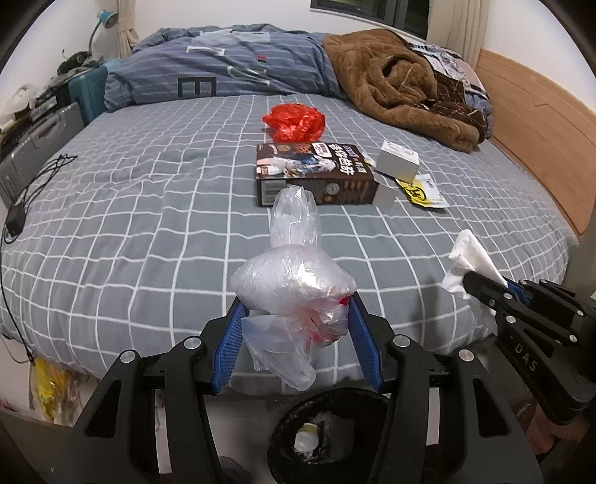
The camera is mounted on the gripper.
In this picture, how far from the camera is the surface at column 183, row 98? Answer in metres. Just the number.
0.656

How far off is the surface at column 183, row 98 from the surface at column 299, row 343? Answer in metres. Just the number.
0.920

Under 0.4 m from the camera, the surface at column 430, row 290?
Yes.

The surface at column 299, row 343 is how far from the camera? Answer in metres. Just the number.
0.090

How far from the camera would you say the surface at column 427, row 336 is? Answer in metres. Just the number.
0.201

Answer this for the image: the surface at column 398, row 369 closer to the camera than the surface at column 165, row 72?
Yes.

